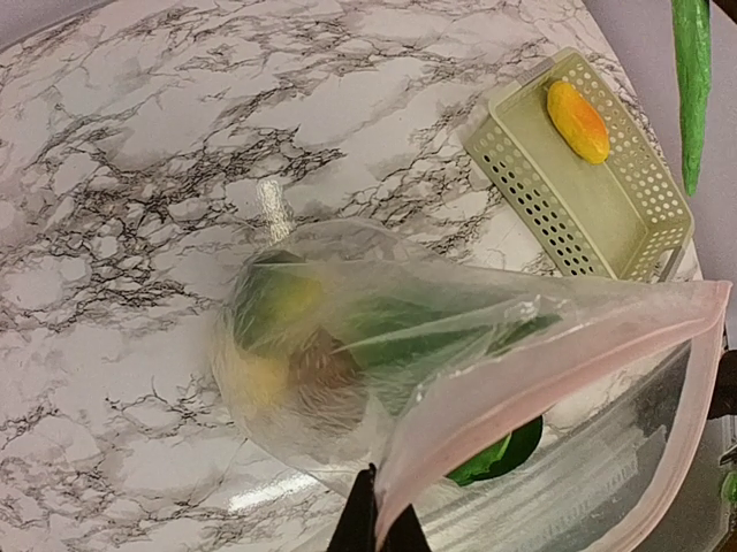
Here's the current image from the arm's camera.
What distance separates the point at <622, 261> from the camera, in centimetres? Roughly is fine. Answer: Around 45 cm.
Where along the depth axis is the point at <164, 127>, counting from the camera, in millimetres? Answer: Around 338 mm.
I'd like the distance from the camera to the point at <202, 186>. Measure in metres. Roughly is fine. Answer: Around 0.34 m.
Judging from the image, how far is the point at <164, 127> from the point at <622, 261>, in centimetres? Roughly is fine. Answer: Around 58 cm.
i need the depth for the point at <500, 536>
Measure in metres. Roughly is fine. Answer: Around 0.37 m.
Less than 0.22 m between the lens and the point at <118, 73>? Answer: No.
